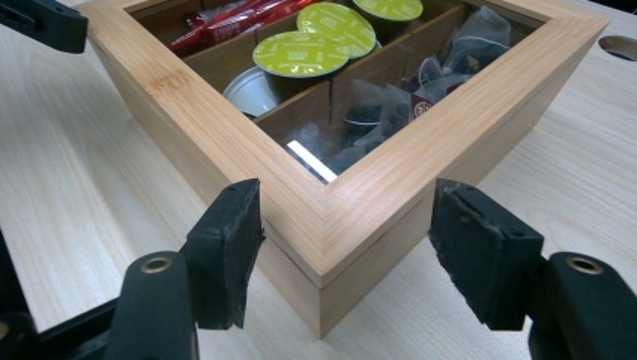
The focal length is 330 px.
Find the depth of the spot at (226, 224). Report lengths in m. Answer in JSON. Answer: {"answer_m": 0.068}
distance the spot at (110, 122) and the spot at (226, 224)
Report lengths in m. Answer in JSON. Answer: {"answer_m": 0.249}
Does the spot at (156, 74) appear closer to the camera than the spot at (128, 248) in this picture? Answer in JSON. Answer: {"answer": true}
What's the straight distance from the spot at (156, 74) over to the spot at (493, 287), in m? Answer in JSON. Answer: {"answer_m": 0.160}
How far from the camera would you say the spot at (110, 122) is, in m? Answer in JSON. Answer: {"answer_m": 0.261}
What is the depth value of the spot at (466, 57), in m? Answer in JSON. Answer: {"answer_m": 0.204}
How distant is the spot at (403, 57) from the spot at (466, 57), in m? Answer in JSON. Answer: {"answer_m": 0.039}
